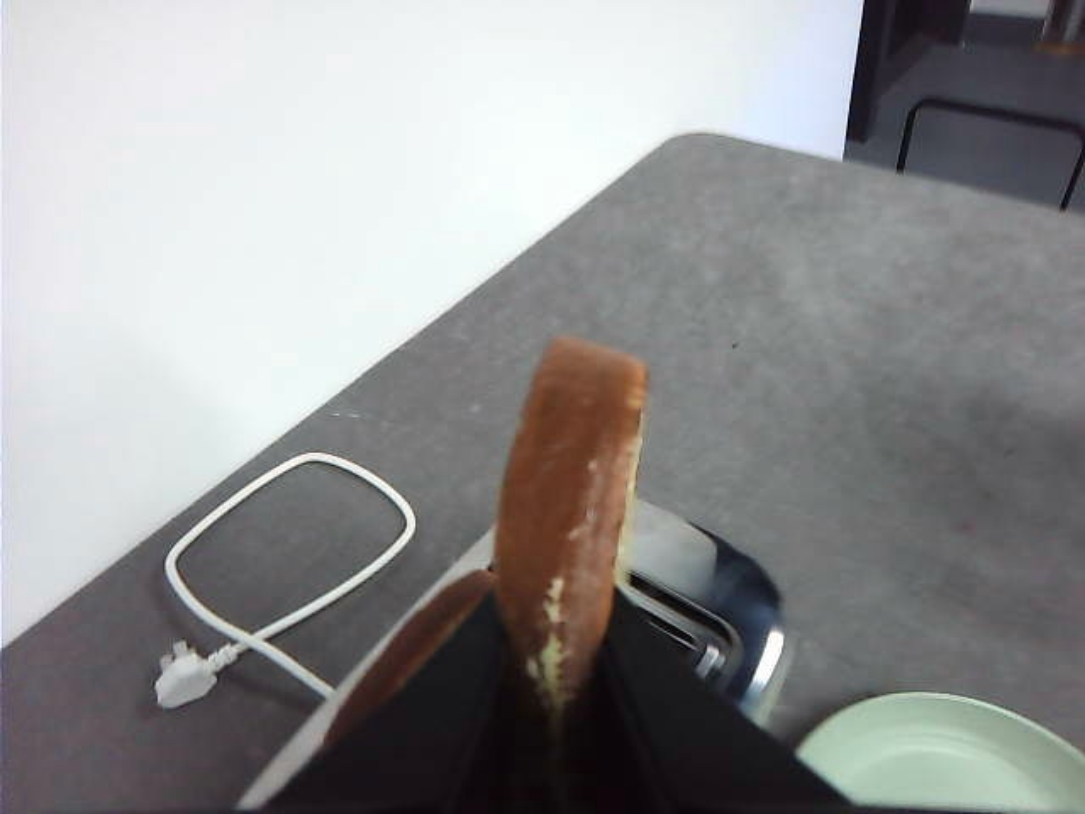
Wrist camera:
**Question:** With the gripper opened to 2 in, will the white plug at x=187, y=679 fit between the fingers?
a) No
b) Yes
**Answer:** b)

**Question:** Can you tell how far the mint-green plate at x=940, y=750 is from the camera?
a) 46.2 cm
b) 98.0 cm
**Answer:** a)

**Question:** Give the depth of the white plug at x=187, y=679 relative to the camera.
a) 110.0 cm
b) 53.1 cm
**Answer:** b)

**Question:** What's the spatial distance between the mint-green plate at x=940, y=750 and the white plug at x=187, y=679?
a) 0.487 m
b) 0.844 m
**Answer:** a)

